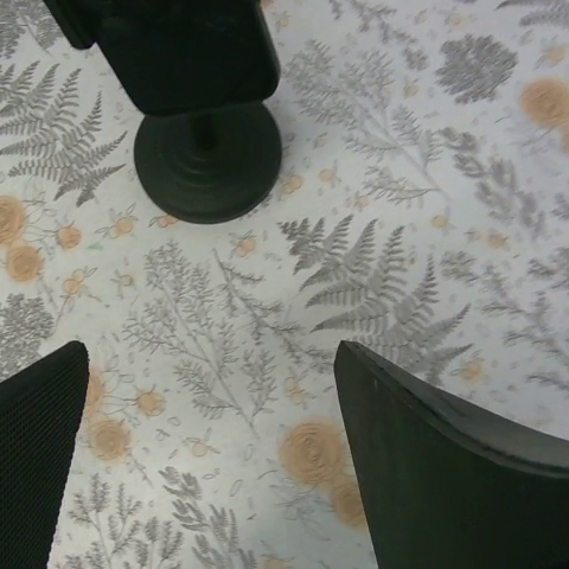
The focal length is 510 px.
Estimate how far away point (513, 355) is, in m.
0.350
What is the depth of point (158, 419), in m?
0.360
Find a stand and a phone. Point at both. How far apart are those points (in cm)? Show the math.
Stand: at (209, 153), depth ~ 37.4 cm
Phone: at (187, 48), depth ~ 20.0 cm
Difference across the image ~ 0.8 cm
Depth difference = 37.4 - 20.0 = 17.4 cm
Distance = sqrt(difference across the image**2 + depth difference**2) = sqrt(0.8**2 + 17.4**2) = 17.4 cm
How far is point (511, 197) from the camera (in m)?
0.372
